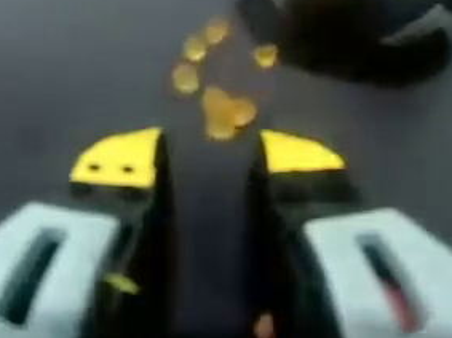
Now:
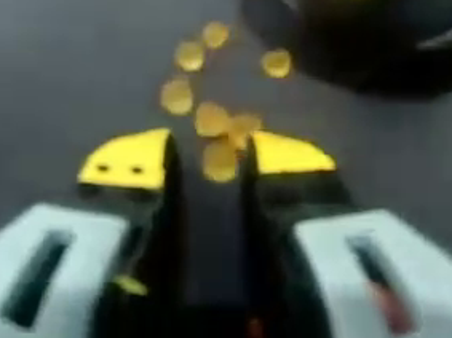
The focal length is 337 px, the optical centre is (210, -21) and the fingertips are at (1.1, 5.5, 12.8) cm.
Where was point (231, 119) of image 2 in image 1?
[231, 101]
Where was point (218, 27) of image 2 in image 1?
[217, 25]
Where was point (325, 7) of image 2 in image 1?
[310, 11]
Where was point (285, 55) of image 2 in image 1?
[272, 48]
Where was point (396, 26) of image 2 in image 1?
[371, 27]
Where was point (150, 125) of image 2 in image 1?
[148, 119]
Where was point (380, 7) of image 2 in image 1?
[358, 11]
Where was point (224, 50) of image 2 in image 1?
[223, 44]
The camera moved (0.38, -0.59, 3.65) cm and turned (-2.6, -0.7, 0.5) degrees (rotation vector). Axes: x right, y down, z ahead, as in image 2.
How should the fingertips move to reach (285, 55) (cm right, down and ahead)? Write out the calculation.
Same point in image 1: (272, 48)
Lens distortion: small
Without the rotation = (272, 48) rotated by (2.6, 0.7, -0.5) degrees = (276, 32)
Parallax in y = 32 − 55 = -23 px
Pixels from centre = 32 − (-21) = 53 px
Depth = (focal length × move down − pixels from centre × move ahead) ÷ parallax = (337 × (-0.59) − 53 × 3.65) ÷ (-23) = (-198.83 − 193.45) ÷ (-23) = -392.28 ÷ (-23) = 17.1 cm
Right of the camera = (x − centre x) × depth ÷ focal length = (285 − 210) × 17.1 ÷ 337 = 3.8 cm
Down from the camera = (y − centre y) × depth ÷ focal length = (55 − (-21)) × 17.1 ÷ 337 = 3.9 cm
From the fingertips = (right, down, depth) − fingertips = (3.8, 3.9, 17.1) − (1.1, 5.5, 12.8) = (2.7, -1.6, 4.3) cm
Between the fingers? no
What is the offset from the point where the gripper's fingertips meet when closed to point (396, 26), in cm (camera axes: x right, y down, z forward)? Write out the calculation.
Same point in image 1: (371, 27)
Lens distortion: too large to triangulate
Depth ≈ 13.7 cm
Right of the camera ≈ 8.6 cm
Down from the camera ≈ 2.1 cm
From the fingertips = (right, down, depth) − fingertips = (8.6, 2.1, 13.7) − (1.1, 5.5, 12.8) = (7.5, -3.4, 0.9) cm
Between the fingers? no
